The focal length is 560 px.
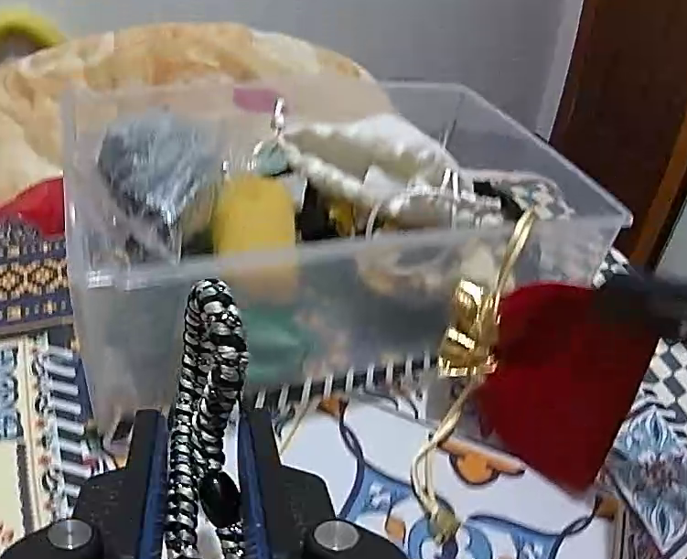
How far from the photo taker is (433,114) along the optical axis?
367 mm

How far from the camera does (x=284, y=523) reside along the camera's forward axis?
0.080m

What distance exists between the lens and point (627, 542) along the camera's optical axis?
19.8cm

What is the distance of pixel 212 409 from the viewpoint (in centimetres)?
12.4

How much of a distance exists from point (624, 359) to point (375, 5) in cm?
180.7

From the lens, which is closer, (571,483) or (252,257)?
(252,257)

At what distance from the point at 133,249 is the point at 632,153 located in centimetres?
231.3

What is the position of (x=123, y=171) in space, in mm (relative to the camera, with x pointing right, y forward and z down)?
(-76, 185, -39)

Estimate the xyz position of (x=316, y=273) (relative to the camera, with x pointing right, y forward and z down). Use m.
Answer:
(-0.009, 0.189, -0.002)

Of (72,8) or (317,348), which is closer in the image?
(317,348)

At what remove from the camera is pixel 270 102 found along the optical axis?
12.36 inches

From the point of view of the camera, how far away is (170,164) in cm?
19.9

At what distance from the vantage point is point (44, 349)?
0.725ft

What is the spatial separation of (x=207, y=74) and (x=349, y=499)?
2.337 feet

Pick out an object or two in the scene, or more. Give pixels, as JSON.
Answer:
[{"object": "black-and-white braided cord", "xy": [209, 390]}, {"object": "clear plastic box", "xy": [552, 193]}]

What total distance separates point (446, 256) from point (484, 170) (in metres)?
0.167

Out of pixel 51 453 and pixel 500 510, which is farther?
pixel 500 510

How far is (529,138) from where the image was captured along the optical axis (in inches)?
12.40
